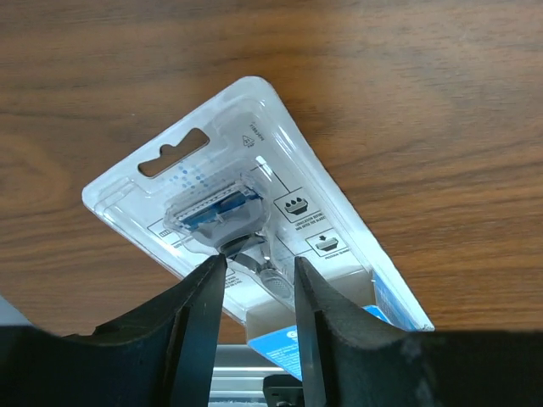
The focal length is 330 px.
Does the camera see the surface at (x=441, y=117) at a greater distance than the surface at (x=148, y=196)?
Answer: no
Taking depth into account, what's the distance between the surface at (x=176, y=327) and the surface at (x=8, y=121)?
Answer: 4.6 inches
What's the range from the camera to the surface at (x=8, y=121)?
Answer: 5.0 inches
